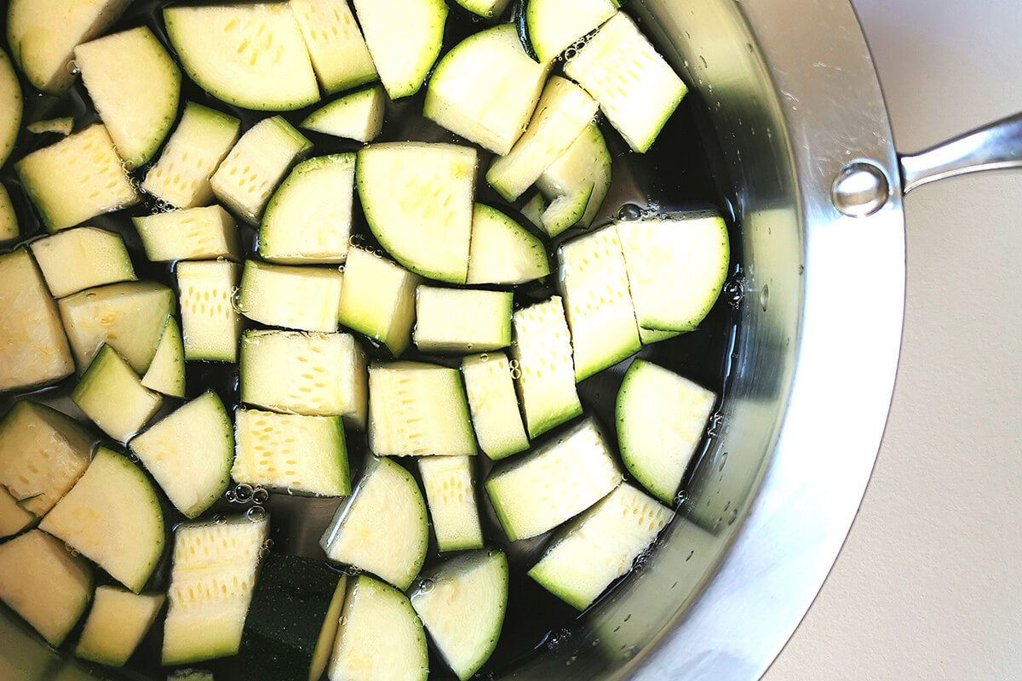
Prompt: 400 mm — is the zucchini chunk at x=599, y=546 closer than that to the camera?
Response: yes

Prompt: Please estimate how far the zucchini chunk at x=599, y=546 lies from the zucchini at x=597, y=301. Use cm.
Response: 5.5 cm

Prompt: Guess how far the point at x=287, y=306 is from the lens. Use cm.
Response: 21.4 cm

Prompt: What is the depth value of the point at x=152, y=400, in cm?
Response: 21.8 cm

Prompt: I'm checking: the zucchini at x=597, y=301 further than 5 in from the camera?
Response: yes

